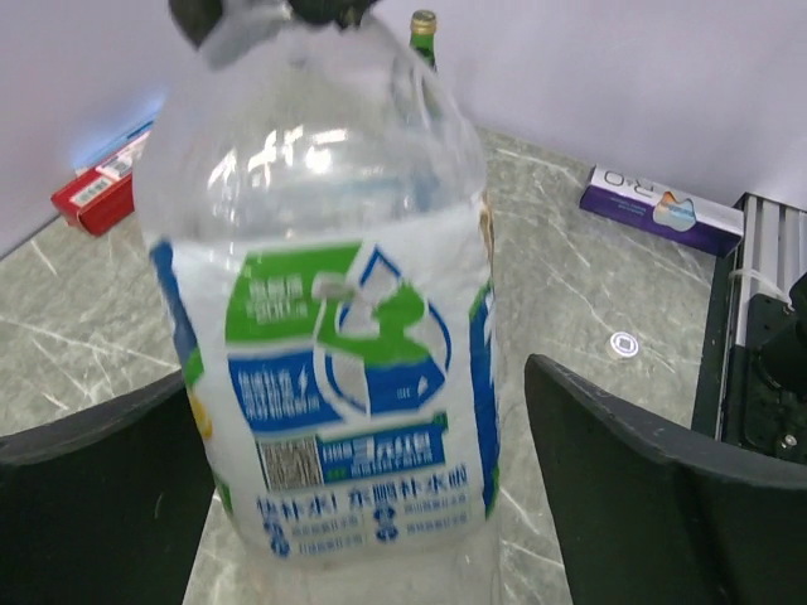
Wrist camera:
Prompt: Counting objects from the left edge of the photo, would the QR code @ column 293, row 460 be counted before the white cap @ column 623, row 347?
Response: yes

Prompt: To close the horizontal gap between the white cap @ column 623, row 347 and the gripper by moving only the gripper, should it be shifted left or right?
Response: right

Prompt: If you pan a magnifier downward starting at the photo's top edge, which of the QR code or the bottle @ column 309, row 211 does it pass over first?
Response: the bottle

